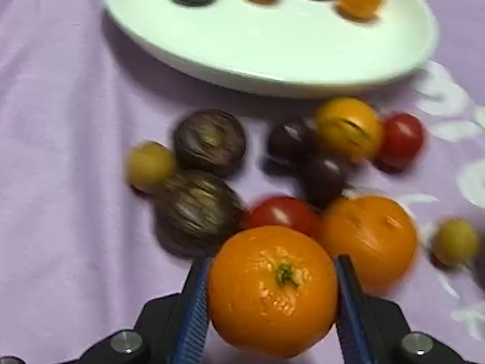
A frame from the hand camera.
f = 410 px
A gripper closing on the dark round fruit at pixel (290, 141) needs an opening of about 27 mm.
